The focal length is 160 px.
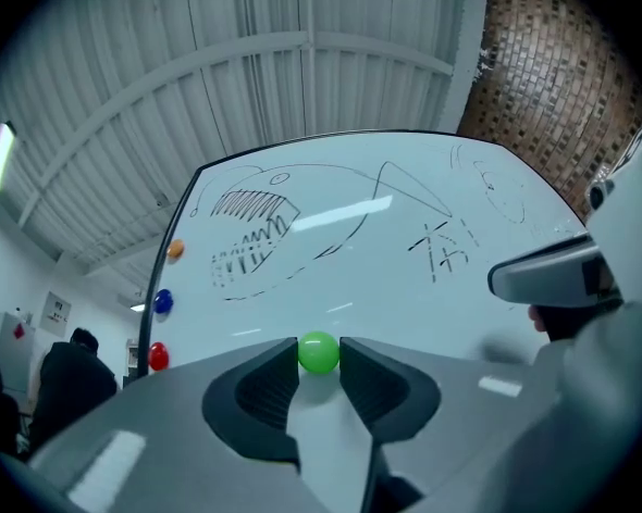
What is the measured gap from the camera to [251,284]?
0.149 meters

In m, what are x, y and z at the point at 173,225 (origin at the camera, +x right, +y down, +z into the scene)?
(-0.242, -0.052, 0.211)

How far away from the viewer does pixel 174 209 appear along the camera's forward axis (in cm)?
139.7

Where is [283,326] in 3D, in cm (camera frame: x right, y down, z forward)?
(-3.0, 5.8, 12.6)

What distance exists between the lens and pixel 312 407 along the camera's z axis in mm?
92

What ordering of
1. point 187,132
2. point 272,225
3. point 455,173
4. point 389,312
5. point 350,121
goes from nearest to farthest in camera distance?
point 389,312
point 272,225
point 455,173
point 187,132
point 350,121

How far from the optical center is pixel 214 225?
0.201m

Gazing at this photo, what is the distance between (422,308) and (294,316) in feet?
0.362

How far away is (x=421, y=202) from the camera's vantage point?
200 mm

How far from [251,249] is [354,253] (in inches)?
4.34

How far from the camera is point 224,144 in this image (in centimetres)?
112.7

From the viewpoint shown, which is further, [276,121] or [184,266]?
[276,121]

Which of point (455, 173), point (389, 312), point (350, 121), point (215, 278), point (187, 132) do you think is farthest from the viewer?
point (350, 121)

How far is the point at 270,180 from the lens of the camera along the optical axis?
0.819ft

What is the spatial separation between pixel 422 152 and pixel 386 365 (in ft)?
1.343

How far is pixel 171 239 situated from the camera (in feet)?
0.637

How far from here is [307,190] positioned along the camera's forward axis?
0.225m

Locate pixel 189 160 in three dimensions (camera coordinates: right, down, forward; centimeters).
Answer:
(-117.3, -88.0, 110.8)

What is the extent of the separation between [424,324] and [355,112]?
1758 mm

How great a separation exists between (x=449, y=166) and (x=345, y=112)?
4.730 ft

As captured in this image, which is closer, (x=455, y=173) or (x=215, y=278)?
(x=215, y=278)

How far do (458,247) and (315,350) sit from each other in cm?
18.6

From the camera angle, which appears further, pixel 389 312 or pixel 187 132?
pixel 187 132
